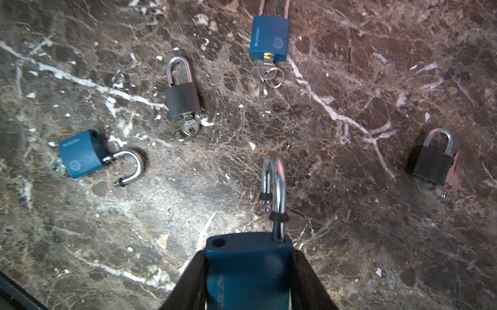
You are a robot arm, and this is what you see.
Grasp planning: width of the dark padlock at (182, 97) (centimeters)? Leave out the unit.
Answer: 3
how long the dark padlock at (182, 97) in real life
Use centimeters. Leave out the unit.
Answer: 6
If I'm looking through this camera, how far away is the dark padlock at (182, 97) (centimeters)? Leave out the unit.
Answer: 17
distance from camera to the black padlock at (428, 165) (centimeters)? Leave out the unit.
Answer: 17
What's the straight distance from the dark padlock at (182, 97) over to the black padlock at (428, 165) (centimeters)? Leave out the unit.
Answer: 25
